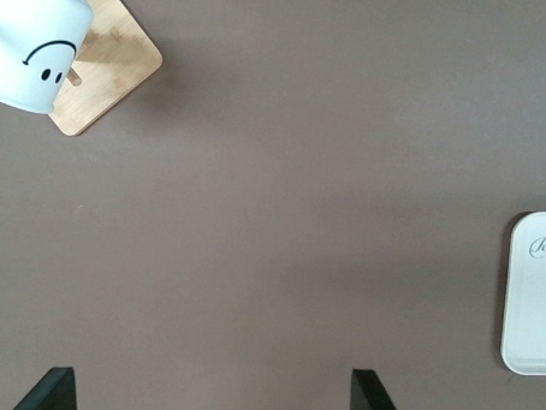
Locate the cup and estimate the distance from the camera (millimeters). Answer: (5,33), 297 mm
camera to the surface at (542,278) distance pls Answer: 628 mm
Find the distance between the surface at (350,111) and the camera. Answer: 599 mm
